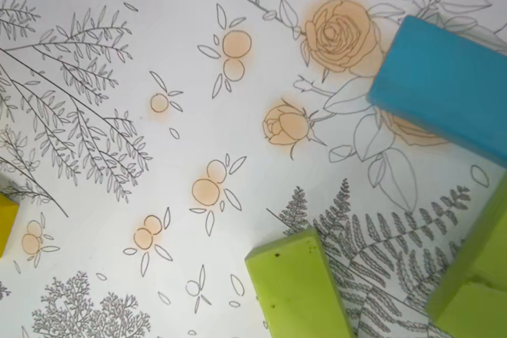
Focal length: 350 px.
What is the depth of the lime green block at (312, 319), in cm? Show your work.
True size ≈ 3.0 cm
Edge pixels: (271, 334), (343, 308)
Size in pixels = √((343 − 271)² + (334 − 308)²) = 77 px
Distance from the camera = focal length × true size ÷ size in pixels = 350 × 3.0 ÷ 77 = 13.6 cm
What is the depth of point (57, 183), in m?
0.168
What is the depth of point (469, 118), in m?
0.120
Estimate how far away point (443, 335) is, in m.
0.138
